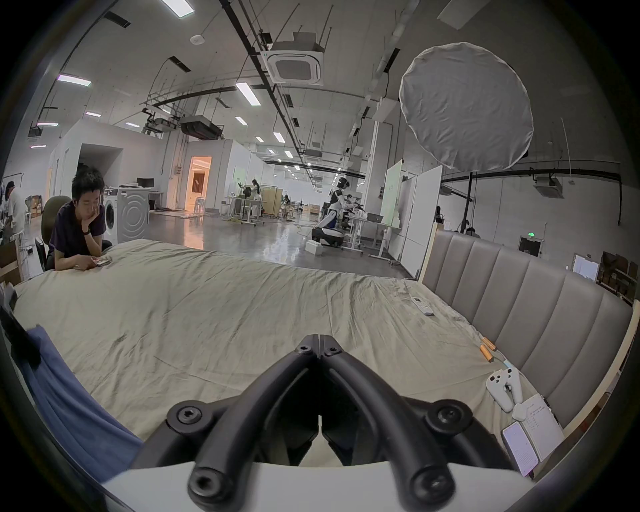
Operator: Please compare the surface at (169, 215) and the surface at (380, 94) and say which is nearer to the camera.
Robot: the surface at (380, 94)
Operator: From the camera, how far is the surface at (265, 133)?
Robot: approx. 6.28m
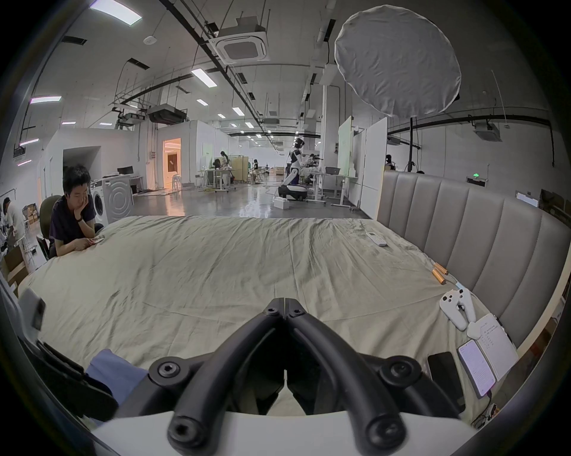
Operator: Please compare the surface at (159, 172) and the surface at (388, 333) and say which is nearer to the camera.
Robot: the surface at (388, 333)
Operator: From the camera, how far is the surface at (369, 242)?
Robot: approx. 0.71m
